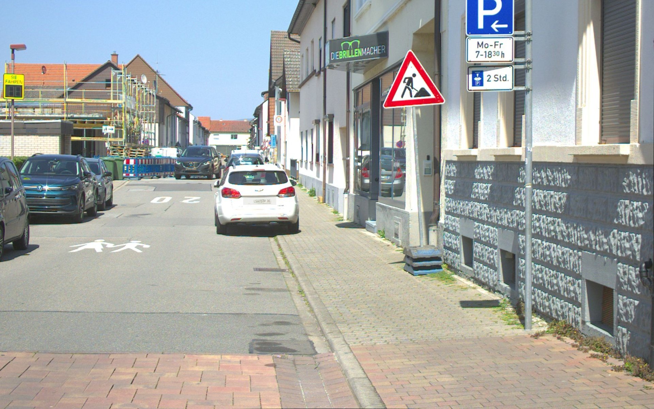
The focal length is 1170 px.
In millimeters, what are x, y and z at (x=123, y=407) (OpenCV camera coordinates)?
(-1301, 1331, 7549)

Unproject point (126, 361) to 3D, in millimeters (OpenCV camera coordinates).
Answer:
(-1570, 1269, 9255)

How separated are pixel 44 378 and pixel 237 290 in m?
6.02

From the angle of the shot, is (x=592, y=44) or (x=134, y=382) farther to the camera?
(x=592, y=44)

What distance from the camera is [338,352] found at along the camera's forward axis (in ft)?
33.0

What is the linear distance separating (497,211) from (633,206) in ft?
14.9

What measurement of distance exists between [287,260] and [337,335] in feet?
27.9

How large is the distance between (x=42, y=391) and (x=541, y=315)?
187 inches

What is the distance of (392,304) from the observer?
1284cm

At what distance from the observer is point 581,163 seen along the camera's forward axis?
9842 mm

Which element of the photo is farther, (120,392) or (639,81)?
(639,81)

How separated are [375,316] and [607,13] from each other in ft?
13.3

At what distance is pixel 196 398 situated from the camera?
25.9 ft

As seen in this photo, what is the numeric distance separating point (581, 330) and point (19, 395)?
15.2 feet

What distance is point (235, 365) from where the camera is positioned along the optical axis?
30.6 ft

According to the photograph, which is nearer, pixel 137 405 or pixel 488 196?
pixel 137 405

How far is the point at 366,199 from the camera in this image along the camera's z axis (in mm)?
27806

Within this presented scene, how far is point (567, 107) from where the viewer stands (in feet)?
34.1

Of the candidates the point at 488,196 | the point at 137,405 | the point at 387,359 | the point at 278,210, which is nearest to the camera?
the point at 137,405

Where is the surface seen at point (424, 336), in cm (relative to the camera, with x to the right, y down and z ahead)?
(89, 121, 1045)

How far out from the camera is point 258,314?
484 inches

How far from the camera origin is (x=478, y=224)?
563 inches

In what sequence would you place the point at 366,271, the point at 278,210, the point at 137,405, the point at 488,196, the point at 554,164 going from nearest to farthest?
the point at 137,405
the point at 554,164
the point at 488,196
the point at 366,271
the point at 278,210
